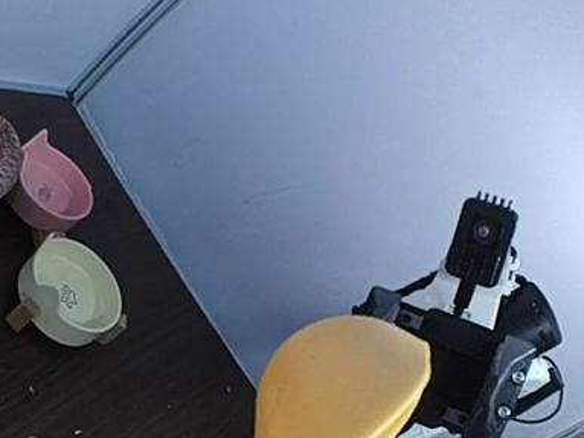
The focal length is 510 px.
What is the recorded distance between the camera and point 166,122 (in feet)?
2.94

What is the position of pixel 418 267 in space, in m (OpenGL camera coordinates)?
(0.201, -0.076, -0.796)

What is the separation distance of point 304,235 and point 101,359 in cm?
39.2

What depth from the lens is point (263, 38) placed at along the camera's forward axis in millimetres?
834

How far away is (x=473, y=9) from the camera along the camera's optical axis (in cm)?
73.3

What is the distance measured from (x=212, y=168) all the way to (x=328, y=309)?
310 mm

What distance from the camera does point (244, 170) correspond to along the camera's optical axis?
863 mm

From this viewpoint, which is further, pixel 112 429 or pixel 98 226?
pixel 98 226

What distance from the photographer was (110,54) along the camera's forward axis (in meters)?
0.89

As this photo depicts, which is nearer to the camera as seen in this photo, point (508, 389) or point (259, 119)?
point (508, 389)

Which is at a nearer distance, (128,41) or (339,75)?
(339,75)

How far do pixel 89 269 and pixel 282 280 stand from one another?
354 millimetres

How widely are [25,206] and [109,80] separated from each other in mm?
434

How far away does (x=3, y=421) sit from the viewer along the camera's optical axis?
1.359 ft

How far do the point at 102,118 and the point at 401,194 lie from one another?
1.886 ft

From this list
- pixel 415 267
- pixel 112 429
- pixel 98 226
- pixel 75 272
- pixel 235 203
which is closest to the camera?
pixel 112 429

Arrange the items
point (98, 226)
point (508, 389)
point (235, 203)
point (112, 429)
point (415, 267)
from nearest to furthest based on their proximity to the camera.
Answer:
point (508, 389)
point (112, 429)
point (98, 226)
point (415, 267)
point (235, 203)

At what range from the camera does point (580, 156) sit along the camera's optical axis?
708 millimetres

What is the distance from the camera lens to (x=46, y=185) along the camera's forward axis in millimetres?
644

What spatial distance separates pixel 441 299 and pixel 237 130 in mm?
606

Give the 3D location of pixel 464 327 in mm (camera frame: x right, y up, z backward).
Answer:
(103, -63, -289)

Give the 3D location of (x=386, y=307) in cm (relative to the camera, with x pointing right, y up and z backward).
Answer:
(5.3, -4.9, -28.1)

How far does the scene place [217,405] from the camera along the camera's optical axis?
714 mm
